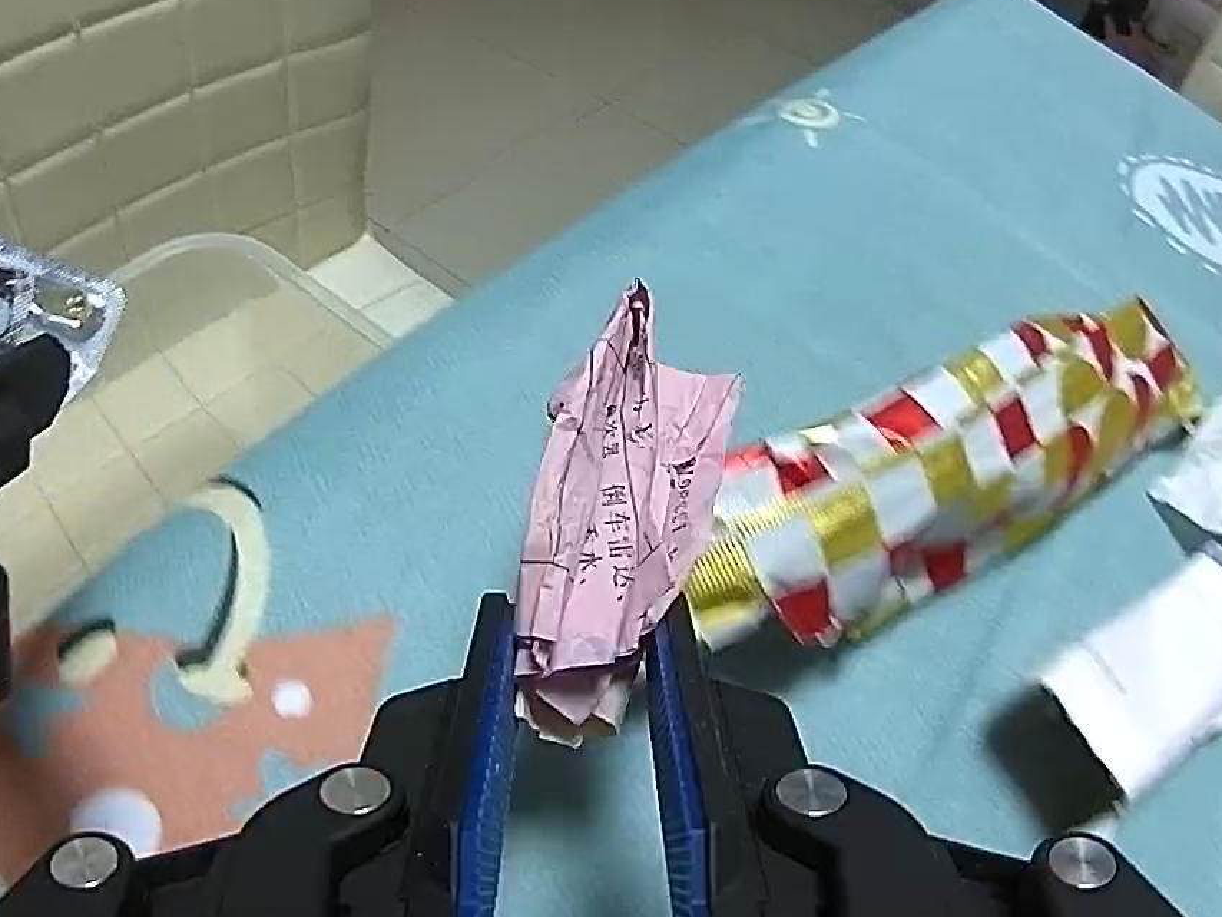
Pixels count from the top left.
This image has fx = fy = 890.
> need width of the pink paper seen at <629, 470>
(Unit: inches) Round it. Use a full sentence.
Measured across, the pink paper seen at <629, 470> comes to 1 in.
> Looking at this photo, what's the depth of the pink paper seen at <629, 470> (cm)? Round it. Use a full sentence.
The distance between the lens and the pink paper seen at <629, 470> is 12 cm.
